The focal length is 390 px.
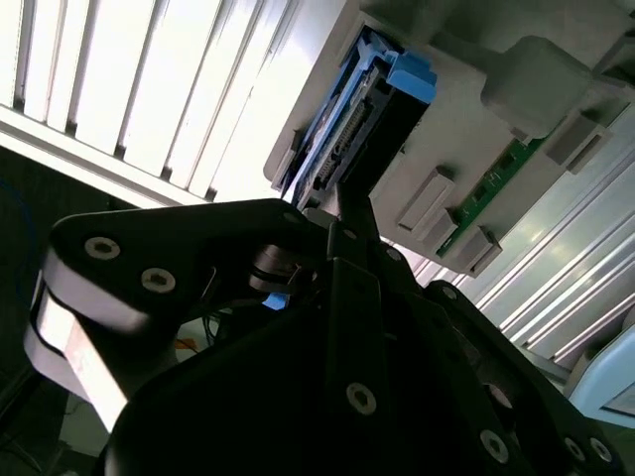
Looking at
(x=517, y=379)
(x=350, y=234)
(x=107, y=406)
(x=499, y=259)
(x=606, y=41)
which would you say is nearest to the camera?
(x=107, y=406)

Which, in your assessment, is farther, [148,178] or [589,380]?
[589,380]

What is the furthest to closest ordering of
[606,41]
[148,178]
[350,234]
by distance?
[148,178] → [606,41] → [350,234]

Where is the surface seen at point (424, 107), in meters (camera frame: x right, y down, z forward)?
(0.038, -0.045, 0.138)

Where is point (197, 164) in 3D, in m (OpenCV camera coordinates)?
(-0.097, -0.059, 0.322)

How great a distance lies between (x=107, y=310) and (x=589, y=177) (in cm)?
35.7

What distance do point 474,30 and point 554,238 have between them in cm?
19.4

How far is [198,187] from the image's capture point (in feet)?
1.094

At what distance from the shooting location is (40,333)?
85 millimetres

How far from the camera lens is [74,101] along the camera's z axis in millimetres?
299

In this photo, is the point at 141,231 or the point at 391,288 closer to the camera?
the point at 141,231

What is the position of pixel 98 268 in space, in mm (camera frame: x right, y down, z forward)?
(-40, 6, 72)

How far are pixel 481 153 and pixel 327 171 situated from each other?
192 millimetres

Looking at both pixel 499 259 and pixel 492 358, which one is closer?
pixel 492 358

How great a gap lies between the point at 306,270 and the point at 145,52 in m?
0.247

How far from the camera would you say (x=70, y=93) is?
29.5cm

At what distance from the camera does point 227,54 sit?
0.275 metres

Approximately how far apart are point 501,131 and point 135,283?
0.947 ft

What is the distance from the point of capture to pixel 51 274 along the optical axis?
73 mm

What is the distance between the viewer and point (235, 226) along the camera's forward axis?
0.101m

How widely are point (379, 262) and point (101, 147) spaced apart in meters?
0.289

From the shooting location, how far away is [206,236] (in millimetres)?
93

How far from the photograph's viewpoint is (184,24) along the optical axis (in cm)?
26.6
